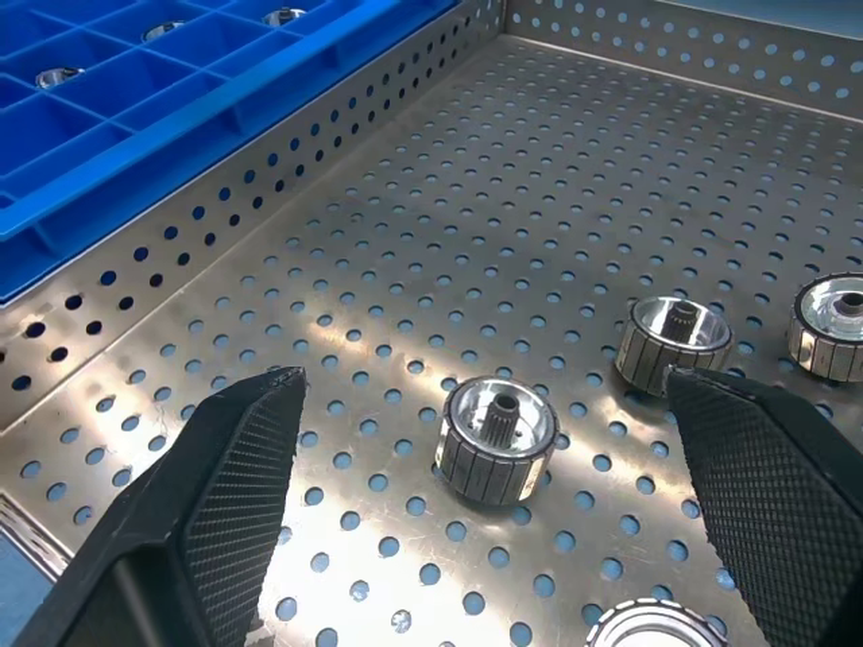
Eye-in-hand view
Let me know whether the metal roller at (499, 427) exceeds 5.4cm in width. no
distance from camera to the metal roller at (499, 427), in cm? I'd estimate 17.3cm.
